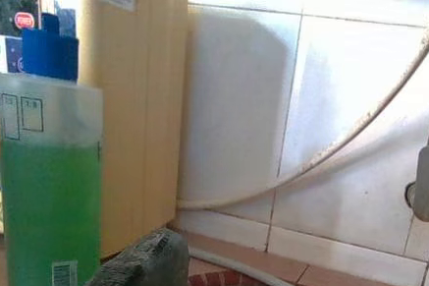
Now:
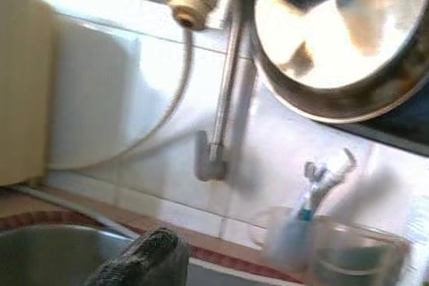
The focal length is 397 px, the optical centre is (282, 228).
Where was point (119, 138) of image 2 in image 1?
[274, 163]
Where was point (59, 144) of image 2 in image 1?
[192, 177]
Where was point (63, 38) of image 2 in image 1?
[195, 37]
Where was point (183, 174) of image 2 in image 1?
[365, 207]
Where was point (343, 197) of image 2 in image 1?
out of view
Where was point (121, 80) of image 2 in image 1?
[276, 83]
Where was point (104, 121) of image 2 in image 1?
[253, 141]
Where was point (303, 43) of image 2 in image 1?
out of view
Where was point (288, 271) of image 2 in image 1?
out of view
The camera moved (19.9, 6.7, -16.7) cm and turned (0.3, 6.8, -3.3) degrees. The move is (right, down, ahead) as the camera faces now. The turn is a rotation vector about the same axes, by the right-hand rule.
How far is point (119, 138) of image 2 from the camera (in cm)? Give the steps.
In image 1: (274, 163)
Lens distortion: small
Without the rotation = (274, 163) rotated by (-0.3, -6.8, 3.3) degrees = (230, 163)
Parallax in x = 230 - 119 = 111 px
Pixels from centre = 230 - 282 = -52 px
Depth = (focal length · move right - pixels from centre · move ahead) / parallax = (397 · 19.9 - (-52) · (-16.7)) / 111 = (7900.3 - 868.4) / 111 = 7031.9 / 111 = 63.4 cm
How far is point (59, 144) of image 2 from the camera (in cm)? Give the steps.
In image 1: (192, 177)
Lens distortion: small
Without the rotation = (192, 177) rotated by (-0.3, -6.8, 3.3) degrees = (144, 171)
Parallax in x = 144 - 59 = 85 px
Pixels from centre = 144 - 282 = -138 px
Depth = (focal length · move right - pixels from centre · move ahead) / parallax = (397 · 19.9 - (-138) · (-16.7)) / 85 = (7900.3 - 2304.6) / 85 = 5595.7 / 85 = 65.8 cm
